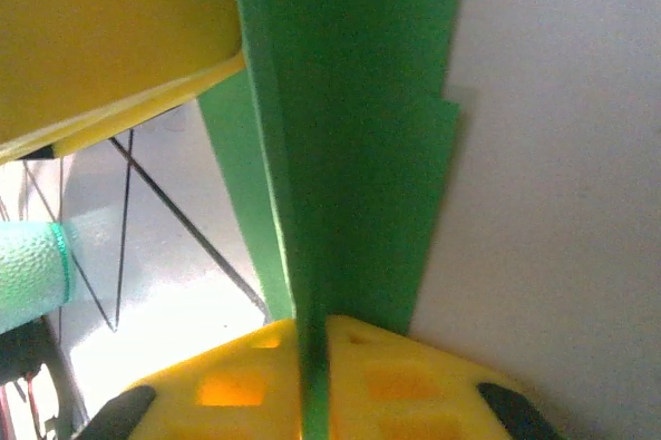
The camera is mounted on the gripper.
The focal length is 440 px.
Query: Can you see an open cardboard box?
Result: No
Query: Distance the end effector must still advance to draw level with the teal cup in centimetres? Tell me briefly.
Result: Around 13 centimetres to go.
